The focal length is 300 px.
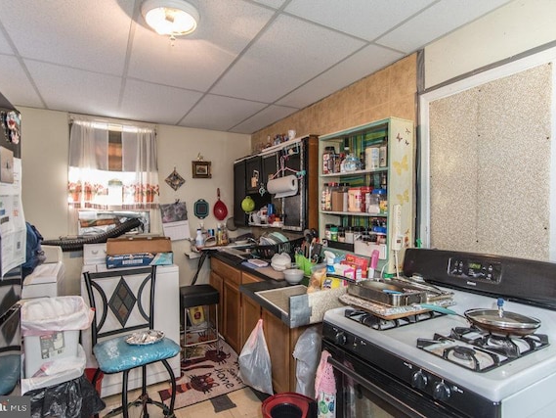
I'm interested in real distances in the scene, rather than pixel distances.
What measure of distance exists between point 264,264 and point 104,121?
7.76 feet

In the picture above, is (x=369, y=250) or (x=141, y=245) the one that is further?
(x=141, y=245)

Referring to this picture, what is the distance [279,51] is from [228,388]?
2.44 meters

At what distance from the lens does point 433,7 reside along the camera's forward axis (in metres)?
1.48

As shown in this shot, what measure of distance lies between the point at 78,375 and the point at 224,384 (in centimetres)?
113

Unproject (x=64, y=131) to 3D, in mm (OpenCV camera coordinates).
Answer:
(-2204, -798, 3123)

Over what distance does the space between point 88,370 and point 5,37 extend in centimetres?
215

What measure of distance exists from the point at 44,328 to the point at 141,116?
2388 millimetres

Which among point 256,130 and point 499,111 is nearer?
point 499,111

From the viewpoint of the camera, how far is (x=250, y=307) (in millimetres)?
2436

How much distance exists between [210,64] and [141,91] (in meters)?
0.85

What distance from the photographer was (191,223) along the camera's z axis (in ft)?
12.4

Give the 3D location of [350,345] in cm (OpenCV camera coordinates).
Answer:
(30, 56, 125)

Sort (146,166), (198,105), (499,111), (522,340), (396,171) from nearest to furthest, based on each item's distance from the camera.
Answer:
1. (522,340)
2. (499,111)
3. (396,171)
4. (198,105)
5. (146,166)

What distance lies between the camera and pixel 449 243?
173cm

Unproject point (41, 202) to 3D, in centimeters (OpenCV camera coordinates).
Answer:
(-238, -7, 303)

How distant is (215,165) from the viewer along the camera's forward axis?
3980 mm

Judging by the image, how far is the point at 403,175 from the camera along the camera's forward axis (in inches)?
74.0

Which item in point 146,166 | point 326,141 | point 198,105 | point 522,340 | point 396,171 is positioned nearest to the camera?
point 522,340

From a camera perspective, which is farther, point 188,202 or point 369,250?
point 188,202

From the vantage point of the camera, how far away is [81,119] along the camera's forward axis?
3165mm

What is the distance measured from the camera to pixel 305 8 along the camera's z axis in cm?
148

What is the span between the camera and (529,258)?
4.47 ft
